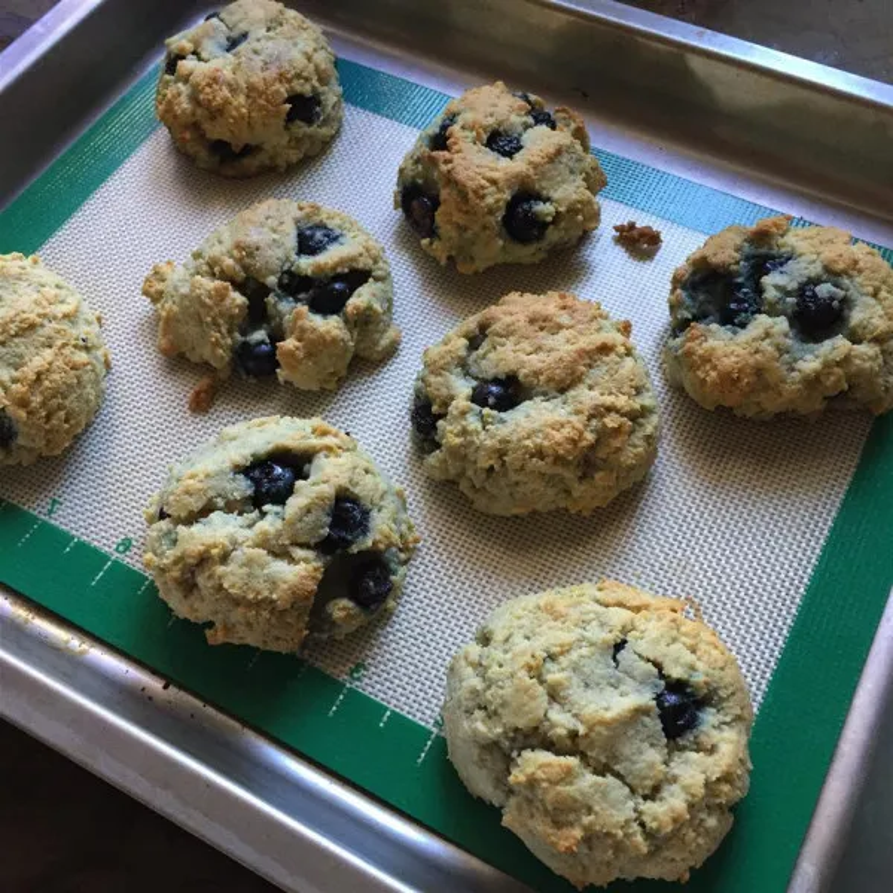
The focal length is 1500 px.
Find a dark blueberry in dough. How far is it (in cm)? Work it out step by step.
Location: (335, 292)
Edges: (310, 308), (366, 273)
Size in pixels = √((366 − 310)² + (308 − 273)²) = 66 px
Real size ≈ 1.8 cm
Distance = focal length × real size / size in pixels = 1500 × 1.8 / 66 = 40.9 cm
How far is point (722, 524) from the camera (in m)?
0.38
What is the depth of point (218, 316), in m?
0.40
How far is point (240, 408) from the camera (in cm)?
40.8
